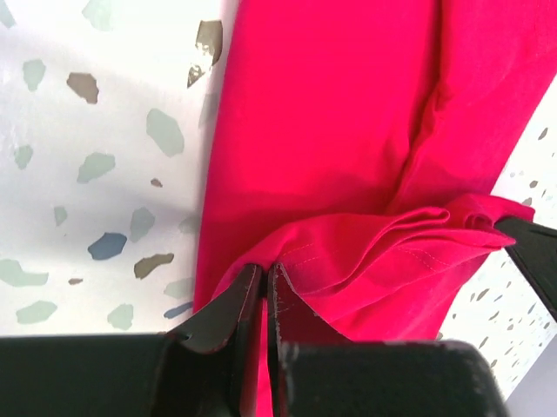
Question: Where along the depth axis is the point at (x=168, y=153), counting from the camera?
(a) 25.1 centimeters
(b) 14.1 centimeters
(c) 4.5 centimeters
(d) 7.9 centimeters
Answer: b

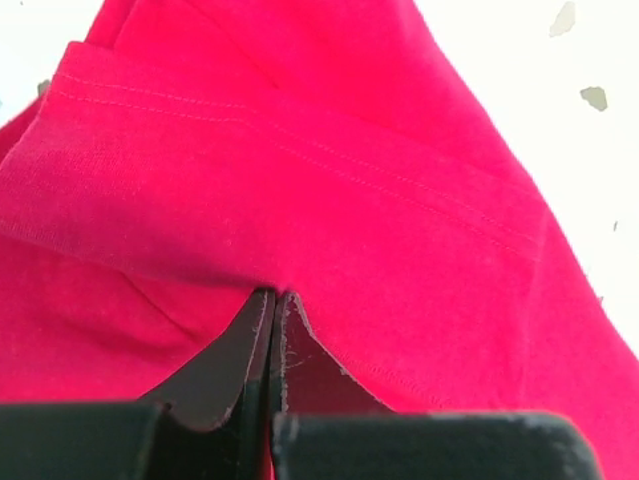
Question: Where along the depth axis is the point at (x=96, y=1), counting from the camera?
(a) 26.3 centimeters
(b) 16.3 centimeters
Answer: b

